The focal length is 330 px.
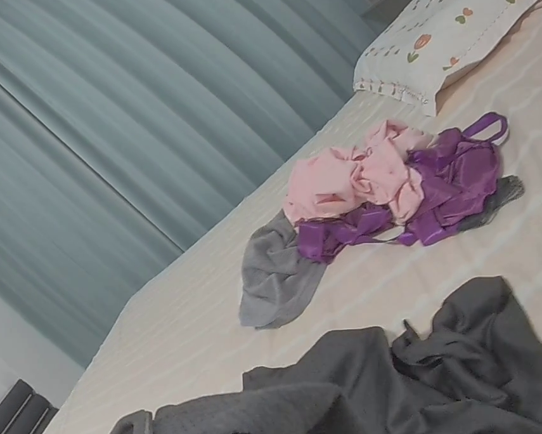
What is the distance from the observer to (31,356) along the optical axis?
80.66 inches

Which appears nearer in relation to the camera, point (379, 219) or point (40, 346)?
point (379, 219)

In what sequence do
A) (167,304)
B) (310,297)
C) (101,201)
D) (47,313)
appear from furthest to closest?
(47,313), (101,201), (167,304), (310,297)

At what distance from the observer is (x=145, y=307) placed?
49.50 inches

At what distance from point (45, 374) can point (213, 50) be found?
268.6 centimetres

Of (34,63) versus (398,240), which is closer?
(398,240)

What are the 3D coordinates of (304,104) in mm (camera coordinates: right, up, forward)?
(177, 533, 1610)

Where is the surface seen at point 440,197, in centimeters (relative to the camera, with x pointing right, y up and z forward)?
(22.2, 2.7, 43.7)

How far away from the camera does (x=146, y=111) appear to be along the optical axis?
1.59 metres

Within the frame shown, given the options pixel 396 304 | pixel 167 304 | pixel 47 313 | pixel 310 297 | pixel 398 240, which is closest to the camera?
pixel 396 304

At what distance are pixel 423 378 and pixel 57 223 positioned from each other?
216.1 cm

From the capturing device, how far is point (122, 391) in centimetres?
72.6

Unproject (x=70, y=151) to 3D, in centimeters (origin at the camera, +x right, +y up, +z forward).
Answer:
(-112.6, 41.0, 164.8)

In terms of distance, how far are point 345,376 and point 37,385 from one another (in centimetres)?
277.0

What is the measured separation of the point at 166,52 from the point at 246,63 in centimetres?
39.2

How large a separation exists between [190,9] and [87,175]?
1075mm

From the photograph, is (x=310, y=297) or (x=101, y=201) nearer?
(x=310, y=297)

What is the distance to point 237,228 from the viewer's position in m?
1.18

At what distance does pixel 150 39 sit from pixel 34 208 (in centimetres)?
132.2

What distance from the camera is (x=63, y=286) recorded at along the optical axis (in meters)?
2.03

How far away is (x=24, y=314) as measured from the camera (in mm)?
2166

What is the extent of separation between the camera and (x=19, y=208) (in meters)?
1.78

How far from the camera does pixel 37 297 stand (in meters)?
2.08
